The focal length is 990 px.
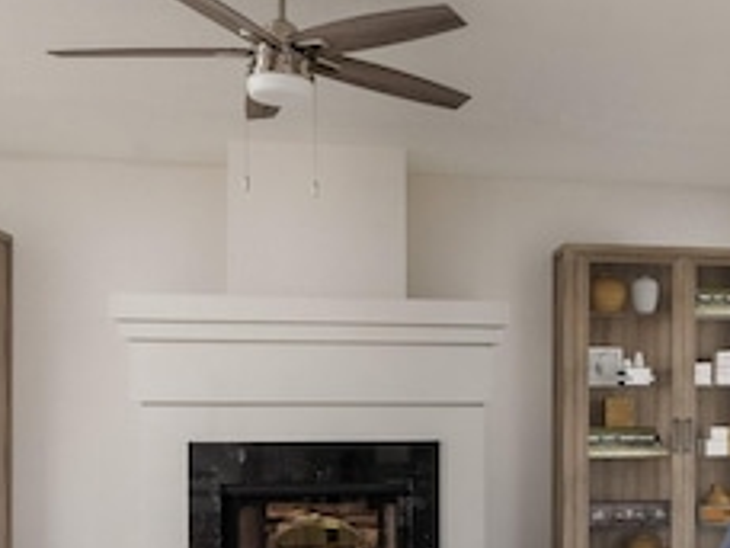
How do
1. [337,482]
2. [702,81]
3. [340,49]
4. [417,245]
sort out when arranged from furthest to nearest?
[417,245] → [337,482] → [702,81] → [340,49]

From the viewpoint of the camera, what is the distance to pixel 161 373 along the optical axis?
5636mm

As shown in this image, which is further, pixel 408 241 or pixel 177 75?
pixel 408 241

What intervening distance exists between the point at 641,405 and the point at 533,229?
138cm

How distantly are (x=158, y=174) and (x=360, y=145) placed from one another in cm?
141

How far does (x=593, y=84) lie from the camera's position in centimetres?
468

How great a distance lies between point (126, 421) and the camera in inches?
254

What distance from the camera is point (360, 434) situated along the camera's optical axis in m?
5.62

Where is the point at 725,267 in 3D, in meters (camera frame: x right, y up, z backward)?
(2.41, 0.06, -6.42)

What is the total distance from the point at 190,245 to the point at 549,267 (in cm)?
227

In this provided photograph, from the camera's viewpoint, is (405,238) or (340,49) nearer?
(340,49)

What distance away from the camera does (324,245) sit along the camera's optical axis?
592cm

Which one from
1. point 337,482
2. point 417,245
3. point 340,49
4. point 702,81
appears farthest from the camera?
point 417,245

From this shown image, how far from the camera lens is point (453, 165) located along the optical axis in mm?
6342

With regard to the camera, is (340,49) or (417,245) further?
(417,245)

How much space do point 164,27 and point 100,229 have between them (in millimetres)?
2528

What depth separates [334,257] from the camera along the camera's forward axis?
19.4ft

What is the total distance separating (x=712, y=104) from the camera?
4852 millimetres

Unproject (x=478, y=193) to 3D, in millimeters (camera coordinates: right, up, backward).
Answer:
(771, 511, -6630)

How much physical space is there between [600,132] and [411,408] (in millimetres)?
1854

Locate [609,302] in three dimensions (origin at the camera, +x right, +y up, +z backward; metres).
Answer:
(1.59, -0.18, -6.30)

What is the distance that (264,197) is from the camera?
19.5 feet

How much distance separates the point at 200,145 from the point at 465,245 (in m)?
1.71
